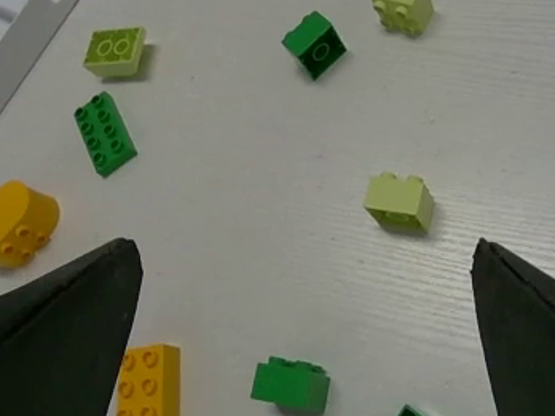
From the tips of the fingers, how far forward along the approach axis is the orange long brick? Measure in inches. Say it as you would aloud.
Two inches
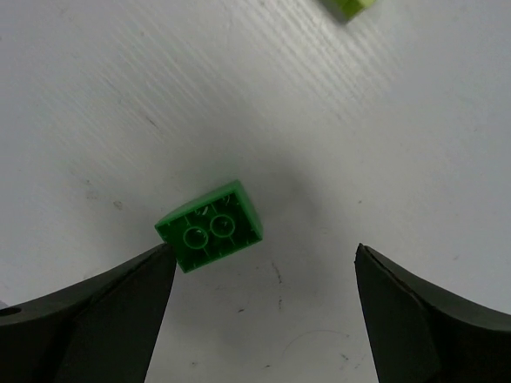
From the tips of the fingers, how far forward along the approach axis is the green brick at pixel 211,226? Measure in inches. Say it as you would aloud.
One inch
